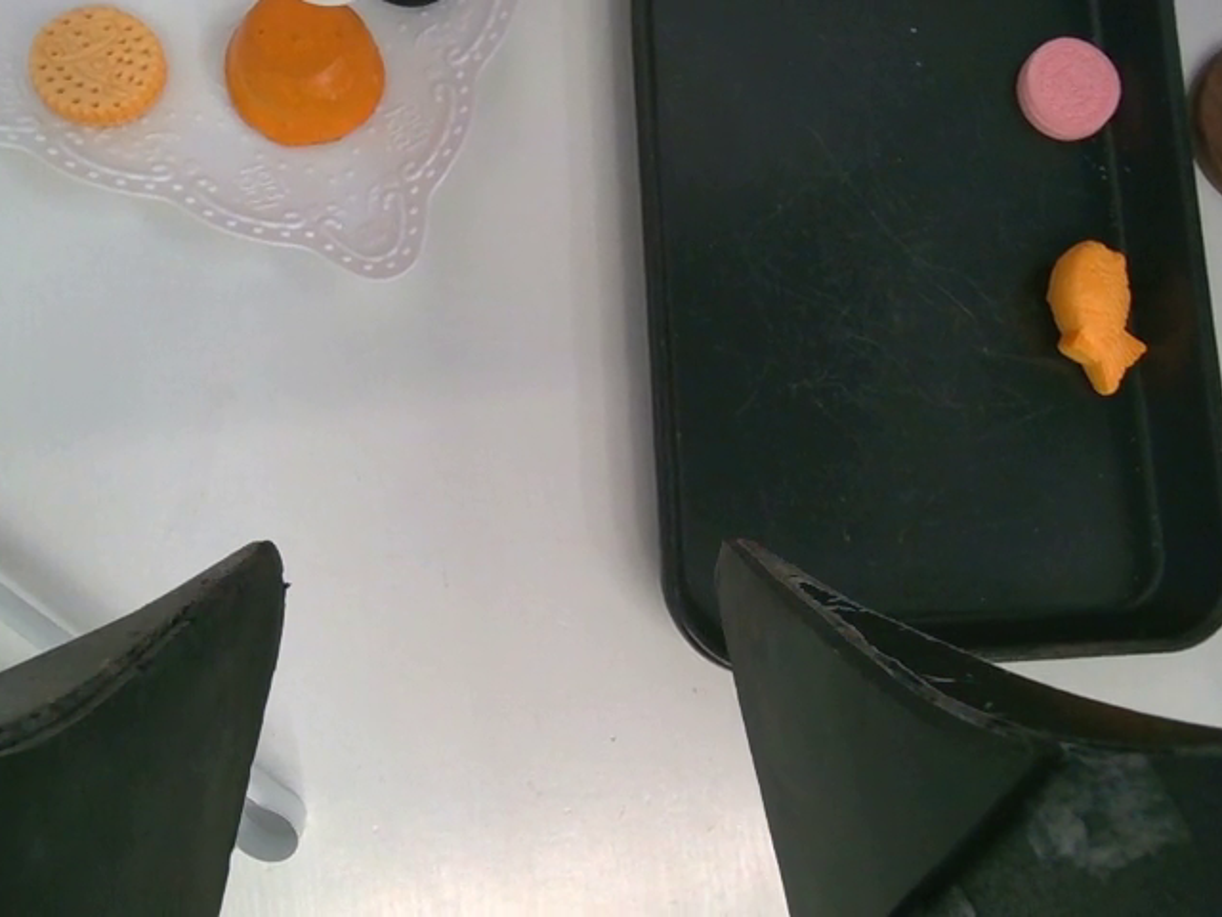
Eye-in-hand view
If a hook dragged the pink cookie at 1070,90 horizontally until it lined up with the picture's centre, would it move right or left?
left
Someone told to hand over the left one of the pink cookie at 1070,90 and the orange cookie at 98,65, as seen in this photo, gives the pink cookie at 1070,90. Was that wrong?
yes
